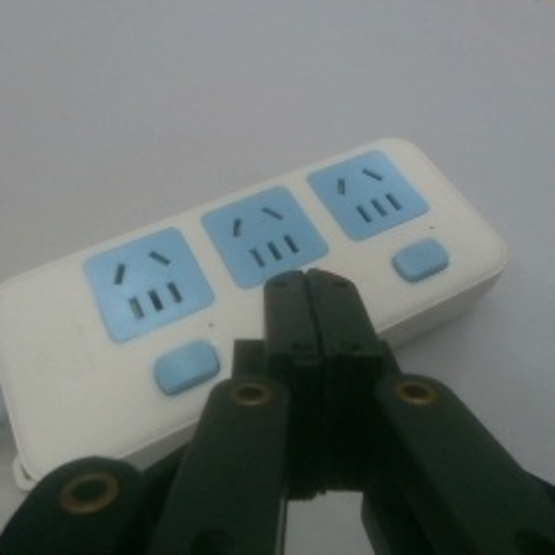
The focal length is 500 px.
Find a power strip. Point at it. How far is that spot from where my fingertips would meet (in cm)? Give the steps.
Where the fingertips would meet: at (300, 306), depth ≈ 11.2 cm
Power strip: at (116, 324), depth ≈ 15.2 cm
Ahead = object depth − fingertip depth = 15.2 − 11.2 = 4.0 cm
Right of the fingertips ≈ -5.2 cm
Down from the fingertips ≈ 0.8 cm
Straight-line distance = √(ahead² + right² + down²) = √(4.0² + (-5.2)² + 0.8²) = 6.6 cm
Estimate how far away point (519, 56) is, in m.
0.273
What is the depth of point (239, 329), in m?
0.152
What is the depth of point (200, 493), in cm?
5.3
